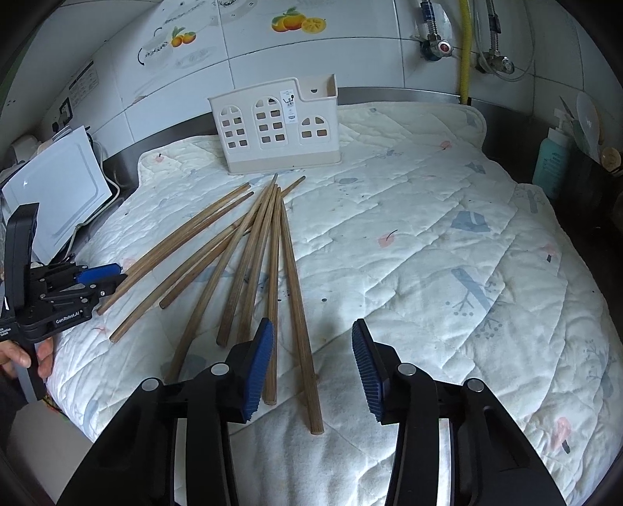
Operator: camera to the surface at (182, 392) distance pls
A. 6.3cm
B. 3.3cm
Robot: A. 6.3cm
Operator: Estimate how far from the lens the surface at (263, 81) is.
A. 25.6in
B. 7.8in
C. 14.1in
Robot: C. 14.1in
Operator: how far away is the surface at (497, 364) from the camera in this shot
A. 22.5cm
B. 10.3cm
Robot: B. 10.3cm
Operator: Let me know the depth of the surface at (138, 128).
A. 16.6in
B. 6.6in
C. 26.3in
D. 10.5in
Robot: A. 16.6in
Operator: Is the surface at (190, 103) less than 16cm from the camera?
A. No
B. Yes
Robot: A. No
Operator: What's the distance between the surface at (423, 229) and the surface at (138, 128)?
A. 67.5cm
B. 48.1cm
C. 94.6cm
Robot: A. 67.5cm
